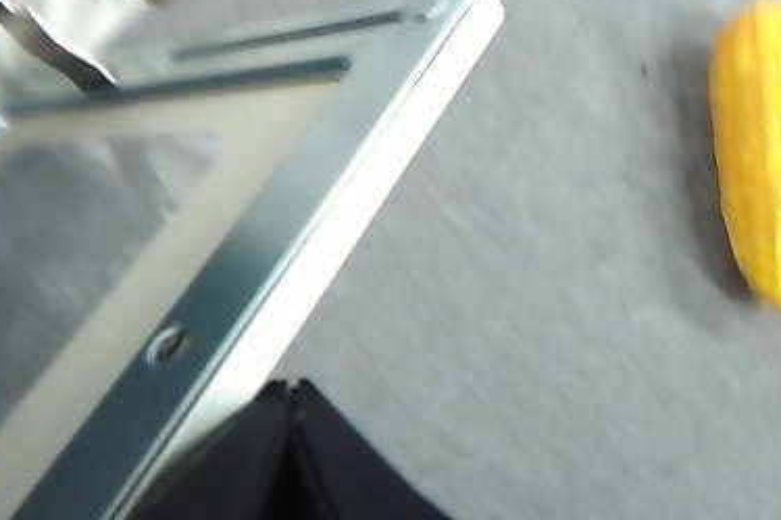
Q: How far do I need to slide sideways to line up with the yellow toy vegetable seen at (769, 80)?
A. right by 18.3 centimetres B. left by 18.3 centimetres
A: A
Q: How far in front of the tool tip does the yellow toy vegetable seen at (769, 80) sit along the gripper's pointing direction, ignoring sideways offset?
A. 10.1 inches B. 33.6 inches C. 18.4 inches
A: A
